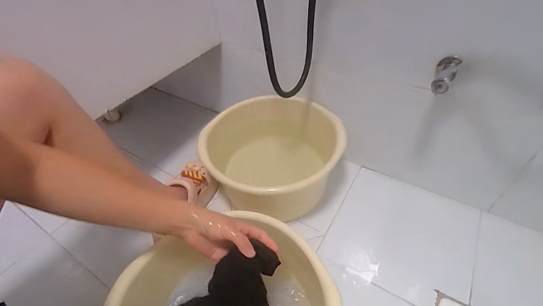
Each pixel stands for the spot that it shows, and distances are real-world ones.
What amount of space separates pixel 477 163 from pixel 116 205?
0.748 meters

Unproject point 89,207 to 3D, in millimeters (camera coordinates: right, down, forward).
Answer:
(-238, 72, 365)

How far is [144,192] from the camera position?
1.314 ft

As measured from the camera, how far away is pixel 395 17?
587mm

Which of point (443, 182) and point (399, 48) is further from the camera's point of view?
point (443, 182)

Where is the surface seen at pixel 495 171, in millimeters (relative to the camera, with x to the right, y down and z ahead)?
(508, 42, 635)

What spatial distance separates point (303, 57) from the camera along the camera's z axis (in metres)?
1.065

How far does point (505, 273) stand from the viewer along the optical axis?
0.636 metres

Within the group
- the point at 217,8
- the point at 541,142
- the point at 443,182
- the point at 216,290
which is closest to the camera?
the point at 216,290

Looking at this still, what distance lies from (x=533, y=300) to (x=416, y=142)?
409 mm

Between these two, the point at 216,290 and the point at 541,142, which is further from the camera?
the point at 541,142

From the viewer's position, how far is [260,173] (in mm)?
834

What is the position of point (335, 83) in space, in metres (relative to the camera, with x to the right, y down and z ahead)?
(0.173, -0.186, 0.751)

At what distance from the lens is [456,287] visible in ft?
1.857

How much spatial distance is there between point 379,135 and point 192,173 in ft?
1.705

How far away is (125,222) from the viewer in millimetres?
388

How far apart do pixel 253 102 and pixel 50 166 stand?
0.536 meters

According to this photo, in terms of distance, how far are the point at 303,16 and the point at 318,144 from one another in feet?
1.406

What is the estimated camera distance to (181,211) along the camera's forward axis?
1.365 feet

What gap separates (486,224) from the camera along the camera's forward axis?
0.686 metres

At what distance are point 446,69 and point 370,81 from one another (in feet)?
0.732

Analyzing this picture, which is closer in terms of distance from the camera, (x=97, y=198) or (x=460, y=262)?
(x=97, y=198)

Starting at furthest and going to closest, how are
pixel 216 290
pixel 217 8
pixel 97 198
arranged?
pixel 217 8, pixel 216 290, pixel 97 198
